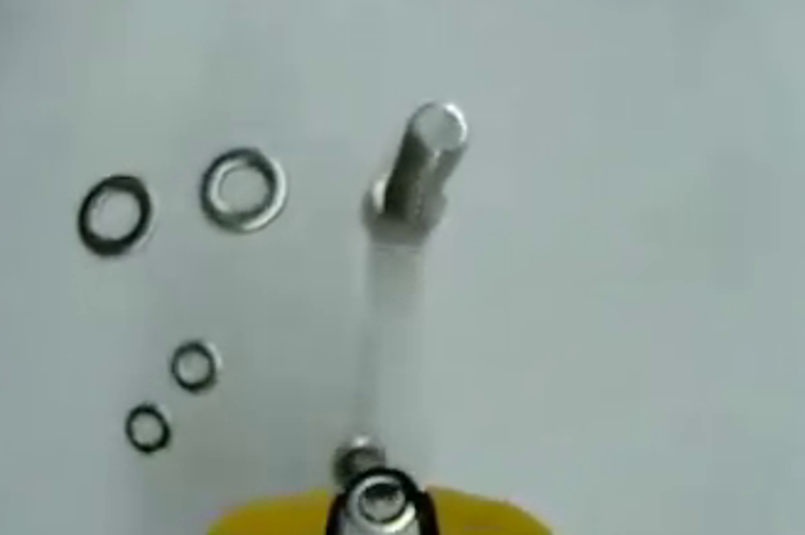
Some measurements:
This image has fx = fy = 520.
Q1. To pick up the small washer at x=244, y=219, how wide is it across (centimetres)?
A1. Roughly 3.5 centimetres.

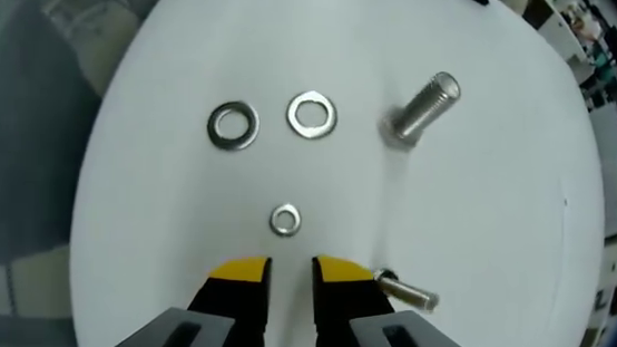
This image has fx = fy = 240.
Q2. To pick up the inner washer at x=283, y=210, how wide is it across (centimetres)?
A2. Roughly 1.9 centimetres.

